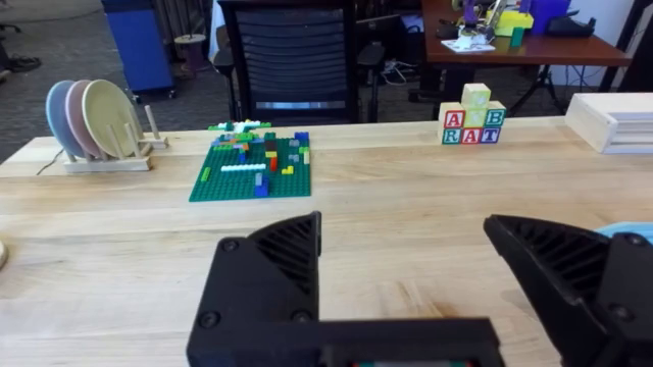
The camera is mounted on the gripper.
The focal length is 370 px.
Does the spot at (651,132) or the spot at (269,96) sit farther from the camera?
The spot at (269,96) is more distant.
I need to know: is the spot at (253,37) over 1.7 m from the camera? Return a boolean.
False
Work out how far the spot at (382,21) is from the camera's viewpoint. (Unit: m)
About 3.10 m from the camera.
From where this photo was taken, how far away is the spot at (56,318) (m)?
Roughly 0.35 m from the viewpoint.
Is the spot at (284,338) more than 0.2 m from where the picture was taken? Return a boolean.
False
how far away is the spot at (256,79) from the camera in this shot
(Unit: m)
Around 1.44 m.
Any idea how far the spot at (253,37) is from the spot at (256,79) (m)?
~0.17 m
